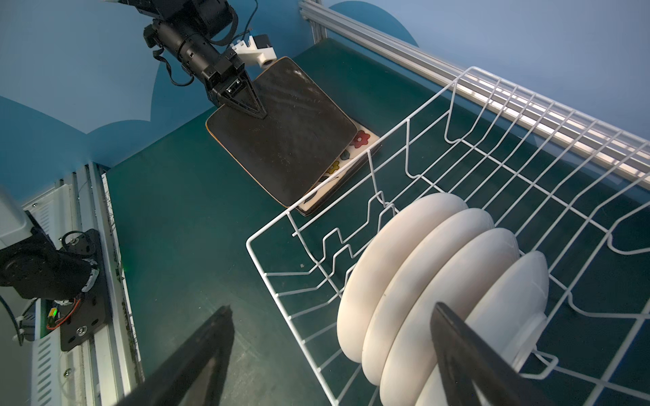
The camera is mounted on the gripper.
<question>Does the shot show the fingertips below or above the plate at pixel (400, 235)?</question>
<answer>below</answer>
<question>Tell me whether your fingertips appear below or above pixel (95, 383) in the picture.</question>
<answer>above</answer>
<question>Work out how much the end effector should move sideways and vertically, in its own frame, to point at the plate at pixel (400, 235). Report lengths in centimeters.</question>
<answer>right: 6.0, down: 2.8</answer>
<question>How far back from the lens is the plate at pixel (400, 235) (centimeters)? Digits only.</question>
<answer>18.8</answer>
